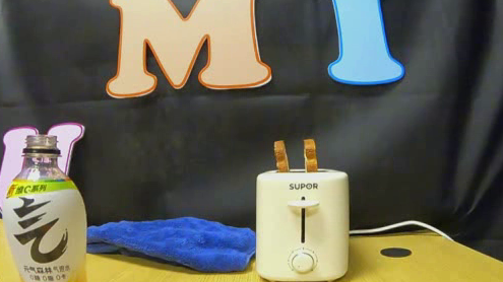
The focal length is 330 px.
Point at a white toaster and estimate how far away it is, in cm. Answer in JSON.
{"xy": [303, 198], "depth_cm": 41.4}
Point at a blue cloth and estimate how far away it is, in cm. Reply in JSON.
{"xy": [199, 243], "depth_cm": 53.6}
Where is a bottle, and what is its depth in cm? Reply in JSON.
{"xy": [46, 223], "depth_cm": 19.5}
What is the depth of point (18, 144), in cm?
79.9
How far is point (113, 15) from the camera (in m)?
0.763
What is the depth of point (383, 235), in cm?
66.2
